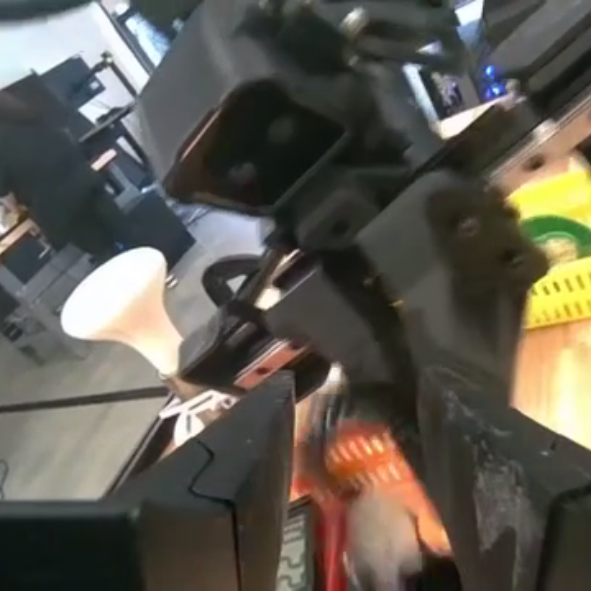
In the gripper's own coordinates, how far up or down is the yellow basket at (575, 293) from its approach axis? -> down 55 millimetres
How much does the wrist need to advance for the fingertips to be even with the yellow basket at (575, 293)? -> 224 millimetres
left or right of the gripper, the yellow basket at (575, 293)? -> right
